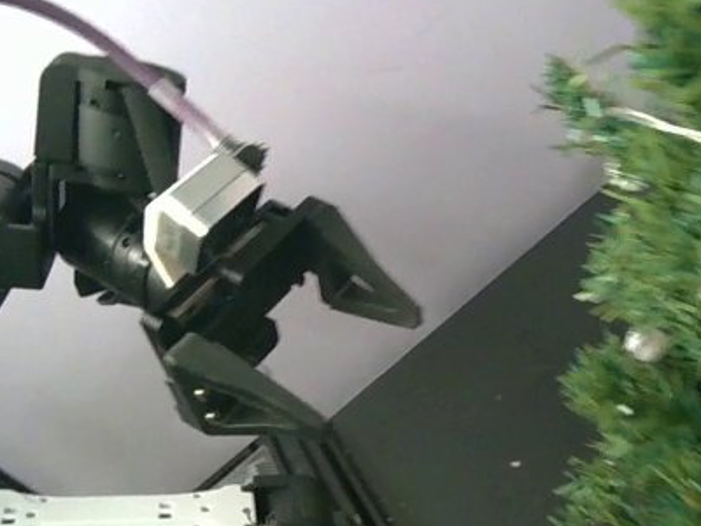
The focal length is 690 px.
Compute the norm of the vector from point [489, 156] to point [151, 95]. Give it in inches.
22.9 inches.
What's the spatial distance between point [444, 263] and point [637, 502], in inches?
24.2 inches.
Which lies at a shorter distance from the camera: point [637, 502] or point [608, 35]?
Point [637, 502].
